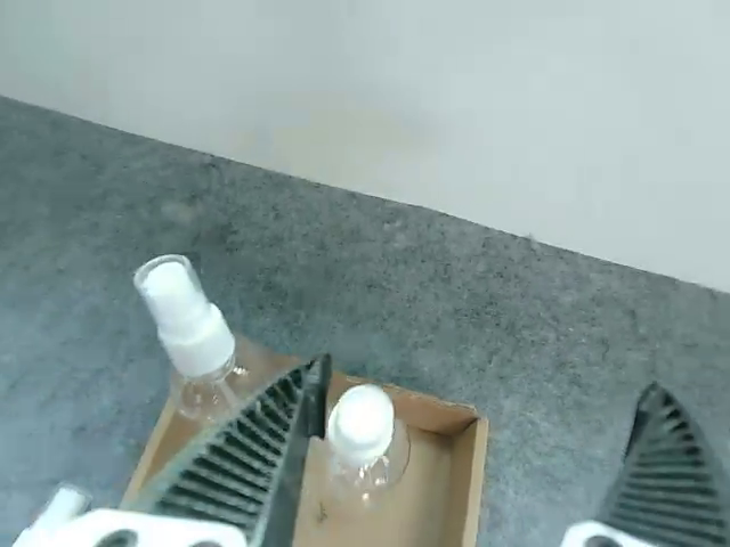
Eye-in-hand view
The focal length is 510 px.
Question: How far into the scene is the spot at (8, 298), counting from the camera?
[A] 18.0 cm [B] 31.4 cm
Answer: B

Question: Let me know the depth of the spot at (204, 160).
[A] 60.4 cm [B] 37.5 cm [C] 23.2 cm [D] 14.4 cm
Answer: B

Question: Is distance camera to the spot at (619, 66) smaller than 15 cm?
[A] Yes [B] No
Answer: B

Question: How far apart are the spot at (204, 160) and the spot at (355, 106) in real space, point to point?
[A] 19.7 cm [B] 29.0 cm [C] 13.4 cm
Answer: C

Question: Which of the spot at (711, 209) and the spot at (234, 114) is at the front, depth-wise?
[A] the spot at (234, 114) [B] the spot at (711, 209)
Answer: B

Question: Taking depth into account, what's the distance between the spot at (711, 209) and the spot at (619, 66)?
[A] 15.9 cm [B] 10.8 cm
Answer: B

